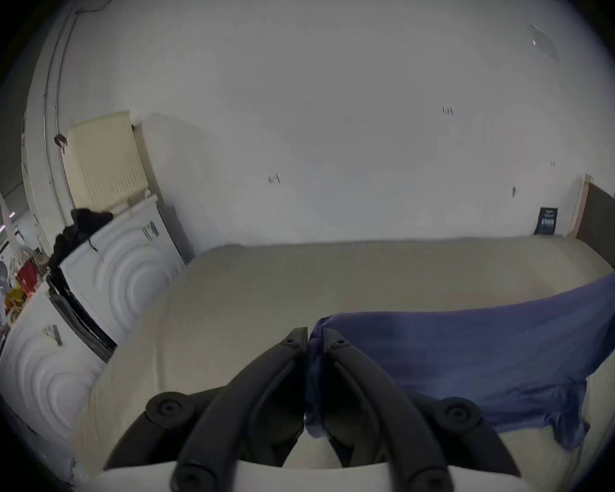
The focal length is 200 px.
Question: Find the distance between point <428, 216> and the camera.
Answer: ~64.5 cm

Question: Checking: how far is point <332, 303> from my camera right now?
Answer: ~48.2 cm

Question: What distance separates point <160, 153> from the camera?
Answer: ~75.8 cm

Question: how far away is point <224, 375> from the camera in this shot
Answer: ~34.1 cm

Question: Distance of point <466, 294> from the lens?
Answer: ~39.0 cm

